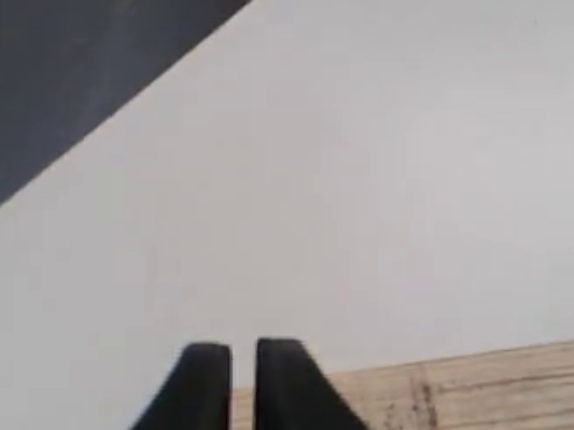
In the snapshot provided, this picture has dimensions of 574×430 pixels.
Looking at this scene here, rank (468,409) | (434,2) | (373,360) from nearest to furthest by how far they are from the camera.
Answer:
1. (468,409)
2. (373,360)
3. (434,2)

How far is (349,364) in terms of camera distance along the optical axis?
26.6cm

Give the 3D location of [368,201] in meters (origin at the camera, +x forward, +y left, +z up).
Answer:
(0.292, -0.027, 0.004)

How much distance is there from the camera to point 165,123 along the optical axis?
32.1 cm

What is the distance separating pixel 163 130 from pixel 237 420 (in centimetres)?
16.1

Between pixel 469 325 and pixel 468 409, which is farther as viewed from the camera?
pixel 469 325

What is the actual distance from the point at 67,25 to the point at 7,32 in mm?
63

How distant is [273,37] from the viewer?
33.4cm

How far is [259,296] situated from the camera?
282 mm

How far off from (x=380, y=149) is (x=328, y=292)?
0.186 feet

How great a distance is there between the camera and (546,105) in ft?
0.984

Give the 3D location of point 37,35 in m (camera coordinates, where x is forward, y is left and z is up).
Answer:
(0.785, 0.231, 0.166)

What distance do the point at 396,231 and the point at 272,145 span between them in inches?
2.23

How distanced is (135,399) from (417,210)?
11.0 cm

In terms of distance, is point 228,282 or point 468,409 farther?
point 228,282

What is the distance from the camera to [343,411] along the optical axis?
9.5 cm

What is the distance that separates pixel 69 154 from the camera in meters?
0.322

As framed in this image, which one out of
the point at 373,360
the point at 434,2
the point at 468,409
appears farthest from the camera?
the point at 434,2

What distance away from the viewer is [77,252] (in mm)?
300

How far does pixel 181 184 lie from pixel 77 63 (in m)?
0.576

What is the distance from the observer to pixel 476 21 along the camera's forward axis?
0.323 metres

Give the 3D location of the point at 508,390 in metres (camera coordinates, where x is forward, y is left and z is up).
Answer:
(0.177, -0.044, -0.035)
